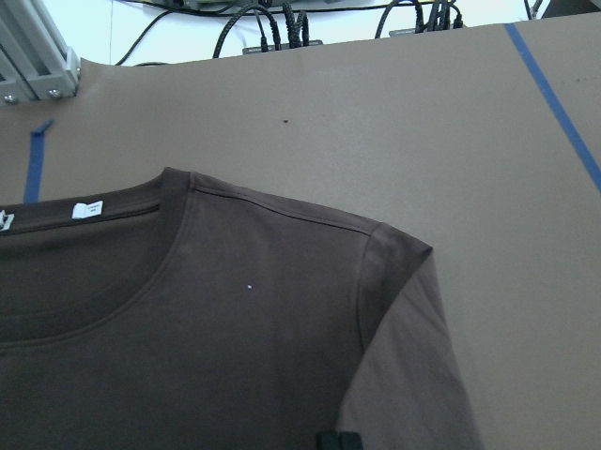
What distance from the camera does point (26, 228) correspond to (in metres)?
0.291

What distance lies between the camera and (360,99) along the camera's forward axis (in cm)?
35.0

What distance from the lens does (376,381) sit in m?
0.237

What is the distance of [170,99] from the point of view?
0.347 m

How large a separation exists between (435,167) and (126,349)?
24.0 cm

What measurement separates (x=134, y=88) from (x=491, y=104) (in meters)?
0.288

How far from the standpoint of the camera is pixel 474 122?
1.114ft

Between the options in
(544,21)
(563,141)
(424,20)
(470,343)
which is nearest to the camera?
(470,343)

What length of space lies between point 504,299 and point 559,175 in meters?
0.112

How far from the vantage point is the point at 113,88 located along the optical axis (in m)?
0.351

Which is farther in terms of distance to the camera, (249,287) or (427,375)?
(249,287)

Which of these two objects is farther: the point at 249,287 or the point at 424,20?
the point at 424,20

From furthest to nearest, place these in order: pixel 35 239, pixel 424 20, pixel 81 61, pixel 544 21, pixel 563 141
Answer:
pixel 424 20 > pixel 544 21 > pixel 81 61 > pixel 563 141 > pixel 35 239

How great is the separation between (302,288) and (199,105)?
0.569 feet

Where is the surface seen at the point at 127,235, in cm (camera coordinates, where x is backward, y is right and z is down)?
(-28.9, -11.6, 0.8)

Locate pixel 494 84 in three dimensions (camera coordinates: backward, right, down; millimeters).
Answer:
(-359, 159, -115)

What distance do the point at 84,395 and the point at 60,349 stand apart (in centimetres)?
3.2

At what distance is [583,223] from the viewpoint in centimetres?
29.7

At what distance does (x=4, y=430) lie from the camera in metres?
0.232

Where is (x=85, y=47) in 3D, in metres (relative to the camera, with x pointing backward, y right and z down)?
(-0.533, -0.265, -0.217)

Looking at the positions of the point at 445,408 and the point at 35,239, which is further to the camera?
the point at 35,239

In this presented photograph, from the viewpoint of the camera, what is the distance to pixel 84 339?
10.11 inches

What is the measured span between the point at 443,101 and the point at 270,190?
0.161 meters
